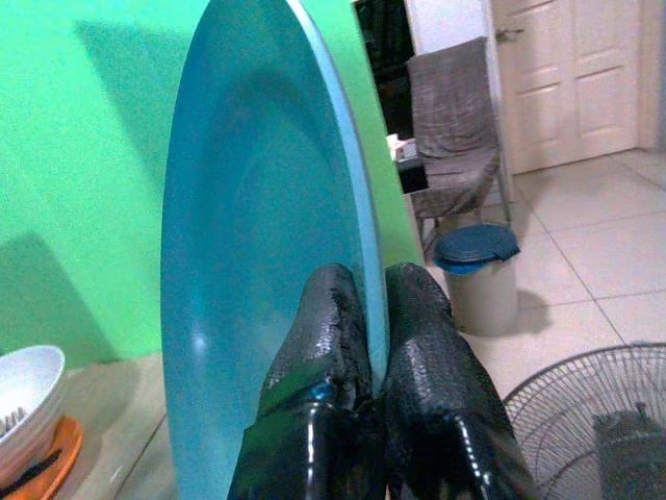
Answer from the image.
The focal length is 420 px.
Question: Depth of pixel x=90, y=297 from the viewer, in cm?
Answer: 46.6 cm

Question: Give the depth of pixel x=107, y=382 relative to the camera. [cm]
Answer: 46.5 cm

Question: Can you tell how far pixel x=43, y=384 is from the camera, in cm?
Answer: 40.5 cm

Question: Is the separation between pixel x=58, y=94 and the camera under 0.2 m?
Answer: no

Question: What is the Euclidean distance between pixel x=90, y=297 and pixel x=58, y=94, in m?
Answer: 0.215 m

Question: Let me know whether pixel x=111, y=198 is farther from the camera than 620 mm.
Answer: no

